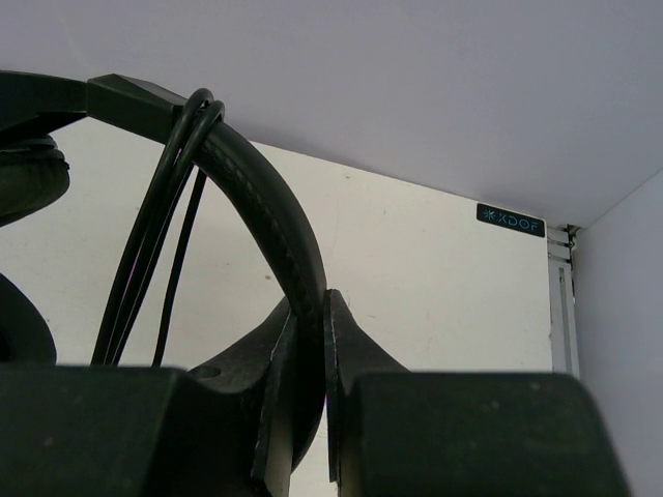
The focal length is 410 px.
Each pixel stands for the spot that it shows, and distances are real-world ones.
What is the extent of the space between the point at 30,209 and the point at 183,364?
0.379 meters

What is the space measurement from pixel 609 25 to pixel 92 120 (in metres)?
0.682

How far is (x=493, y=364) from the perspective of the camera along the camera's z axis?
0.515 metres

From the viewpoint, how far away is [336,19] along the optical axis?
0.453m

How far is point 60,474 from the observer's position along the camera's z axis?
2.8 centimetres

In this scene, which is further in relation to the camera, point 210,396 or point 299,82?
point 299,82

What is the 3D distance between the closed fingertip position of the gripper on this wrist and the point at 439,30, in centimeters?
40.8

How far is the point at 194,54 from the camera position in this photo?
53.9 cm

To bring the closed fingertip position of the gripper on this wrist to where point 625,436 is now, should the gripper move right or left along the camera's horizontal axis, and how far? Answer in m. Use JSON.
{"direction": "right", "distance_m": 0.029}

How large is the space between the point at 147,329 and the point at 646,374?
1.915ft

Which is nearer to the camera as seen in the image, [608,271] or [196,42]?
[196,42]

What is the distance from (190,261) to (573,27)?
1.661 ft

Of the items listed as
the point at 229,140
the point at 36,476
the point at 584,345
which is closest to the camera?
the point at 36,476

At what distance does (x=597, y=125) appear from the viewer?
488 millimetres

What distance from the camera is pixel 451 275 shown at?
1.865ft

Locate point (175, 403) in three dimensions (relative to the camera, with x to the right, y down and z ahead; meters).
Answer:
(-0.013, 0.013, 0.034)

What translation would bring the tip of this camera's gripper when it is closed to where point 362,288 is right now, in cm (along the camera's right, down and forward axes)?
(4.7, 2.8, 39.3)

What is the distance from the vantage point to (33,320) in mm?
168

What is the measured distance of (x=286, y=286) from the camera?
0.363 ft

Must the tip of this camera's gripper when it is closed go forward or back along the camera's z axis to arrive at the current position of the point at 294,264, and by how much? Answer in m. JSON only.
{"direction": "back", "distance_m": 0.041}

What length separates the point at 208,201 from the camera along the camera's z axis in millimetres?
578

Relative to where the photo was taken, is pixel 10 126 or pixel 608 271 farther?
pixel 608 271

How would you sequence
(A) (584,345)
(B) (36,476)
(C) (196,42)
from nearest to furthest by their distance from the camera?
(B) (36,476) → (C) (196,42) → (A) (584,345)

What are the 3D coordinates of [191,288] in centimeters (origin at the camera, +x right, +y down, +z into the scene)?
(-17.9, 4.3, 51.5)

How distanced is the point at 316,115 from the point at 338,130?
39 millimetres

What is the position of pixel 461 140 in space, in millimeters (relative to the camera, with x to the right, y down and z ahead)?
(178, -157, 555)

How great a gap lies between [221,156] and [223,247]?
45.9 cm
